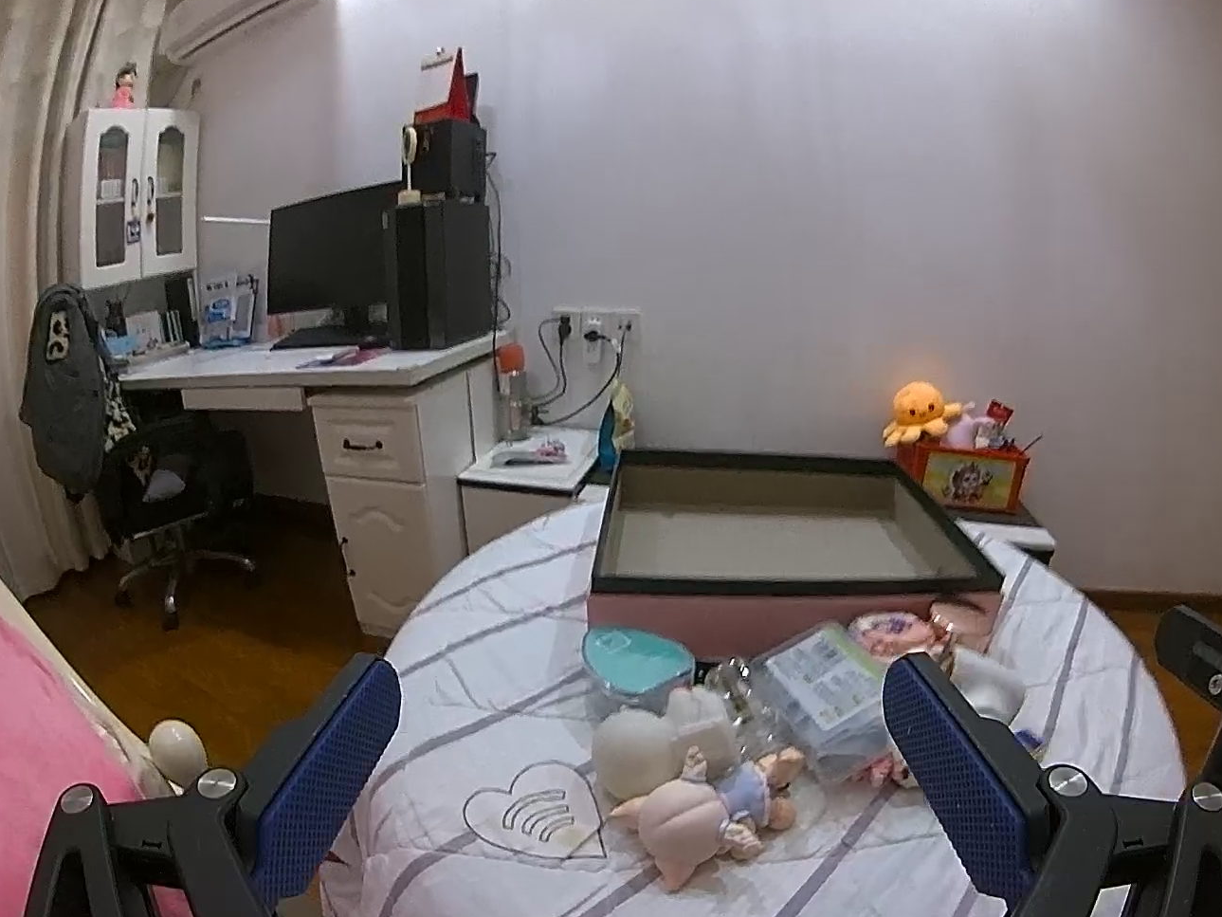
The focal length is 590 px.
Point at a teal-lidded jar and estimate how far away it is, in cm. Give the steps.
Location: (637, 667)
Edges: (589, 669), (694, 669)
Size in the image = 694 - 589 = 105 px
Real size ≈ 5.6 cm
Distance = focal length · real size / size in the image = 590 · 5.6 / 105 = 31.5 cm
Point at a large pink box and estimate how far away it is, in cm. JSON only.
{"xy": [726, 555], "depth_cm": 47.5}
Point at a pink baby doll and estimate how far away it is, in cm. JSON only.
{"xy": [689, 820], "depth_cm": 21.2}
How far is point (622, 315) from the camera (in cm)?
151.8
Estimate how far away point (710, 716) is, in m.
0.251
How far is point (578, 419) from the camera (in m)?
1.639
